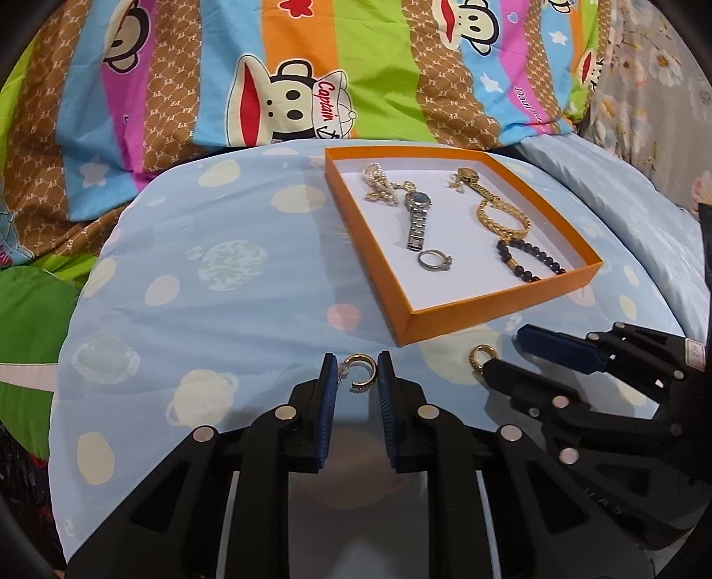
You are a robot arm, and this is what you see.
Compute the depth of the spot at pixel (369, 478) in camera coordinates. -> 100 millimetres
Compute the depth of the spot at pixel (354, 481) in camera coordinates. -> 99 millimetres
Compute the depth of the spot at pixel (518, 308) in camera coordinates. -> 161 millimetres
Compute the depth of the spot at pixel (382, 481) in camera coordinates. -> 99 millimetres
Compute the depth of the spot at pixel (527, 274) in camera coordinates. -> 183 millimetres
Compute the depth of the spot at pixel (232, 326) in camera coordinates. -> 145 millimetres
